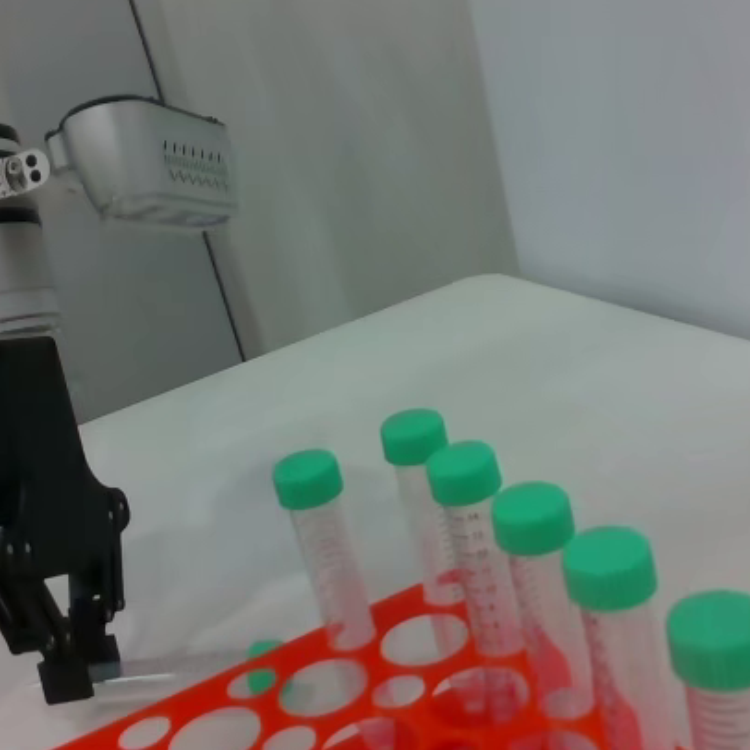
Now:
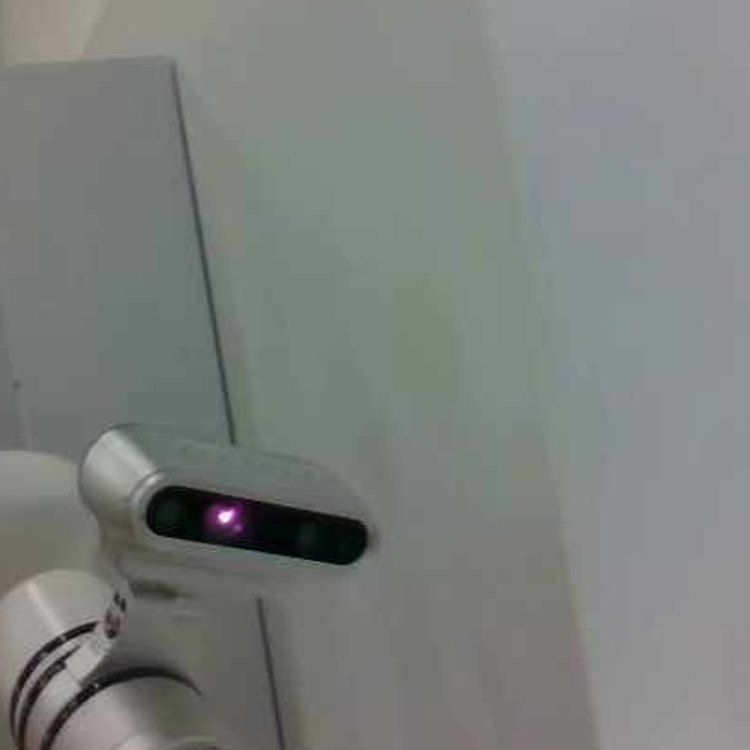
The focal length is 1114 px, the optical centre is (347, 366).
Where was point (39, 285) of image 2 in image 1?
out of view
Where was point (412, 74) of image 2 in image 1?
out of view
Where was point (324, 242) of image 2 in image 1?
out of view
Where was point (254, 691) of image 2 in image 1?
[190, 245]
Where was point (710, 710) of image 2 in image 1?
[605, 137]
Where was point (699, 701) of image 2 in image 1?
[595, 131]
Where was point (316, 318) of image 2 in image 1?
out of view
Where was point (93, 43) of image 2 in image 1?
out of view
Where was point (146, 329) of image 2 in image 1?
out of view
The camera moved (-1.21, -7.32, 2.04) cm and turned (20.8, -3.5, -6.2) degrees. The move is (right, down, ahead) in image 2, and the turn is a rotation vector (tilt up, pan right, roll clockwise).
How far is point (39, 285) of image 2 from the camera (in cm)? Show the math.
Match in image 1: out of view, so can't triangulate
Depth ≈ 175.4 cm
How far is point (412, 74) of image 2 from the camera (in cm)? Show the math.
Match in image 1: out of view, so can't triangulate
Depth ≈ 119.9 cm
